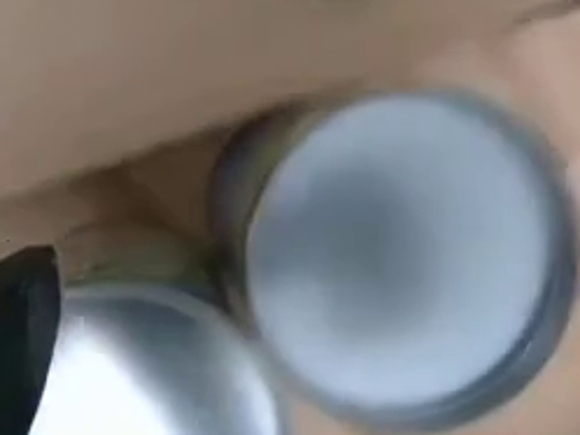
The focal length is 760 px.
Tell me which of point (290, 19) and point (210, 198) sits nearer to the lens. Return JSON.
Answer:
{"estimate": "point (290, 19)"}
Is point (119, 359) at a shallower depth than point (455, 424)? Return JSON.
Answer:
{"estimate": true}
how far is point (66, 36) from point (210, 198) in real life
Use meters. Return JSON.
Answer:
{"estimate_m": 0.070}
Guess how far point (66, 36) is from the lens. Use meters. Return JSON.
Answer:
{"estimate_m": 0.177}
